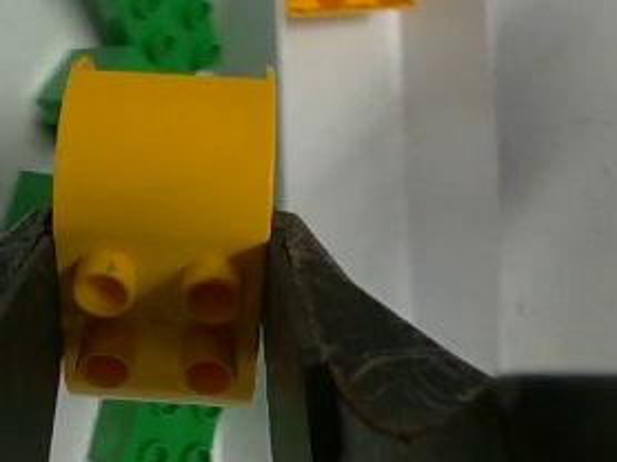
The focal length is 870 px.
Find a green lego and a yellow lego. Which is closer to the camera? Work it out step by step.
Green lego: pixel (147, 440), depth ≈ 24.8 cm
Yellow lego: pixel (165, 156), depth ≈ 12.5 cm
Comparison: 12.5 < 24.8
Closer: yellow lego
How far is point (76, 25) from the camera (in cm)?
25.2
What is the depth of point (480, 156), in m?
0.321
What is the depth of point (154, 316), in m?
0.133
